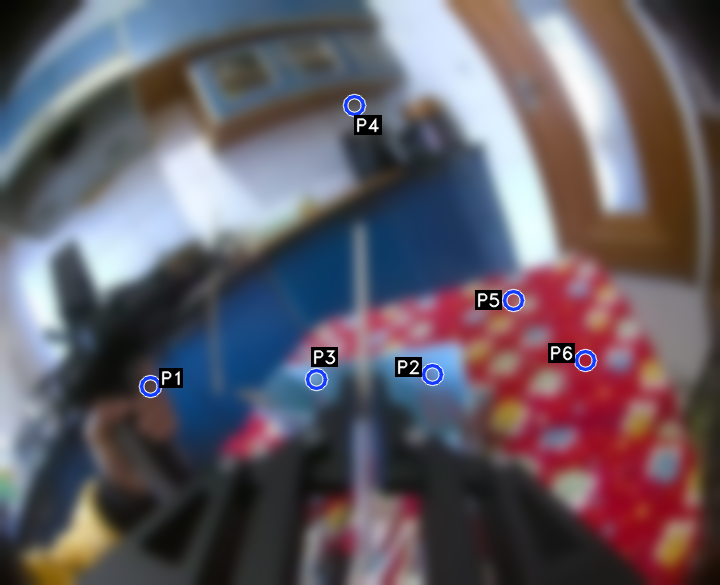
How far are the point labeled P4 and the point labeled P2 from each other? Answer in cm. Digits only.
168.8
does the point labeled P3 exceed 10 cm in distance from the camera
yes
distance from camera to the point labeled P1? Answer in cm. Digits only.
15.2
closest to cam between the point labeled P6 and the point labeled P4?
point labeled P6
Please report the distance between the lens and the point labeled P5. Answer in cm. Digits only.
35.3
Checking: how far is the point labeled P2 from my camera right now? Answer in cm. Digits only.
21.2
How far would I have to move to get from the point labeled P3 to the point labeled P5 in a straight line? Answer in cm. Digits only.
28.8
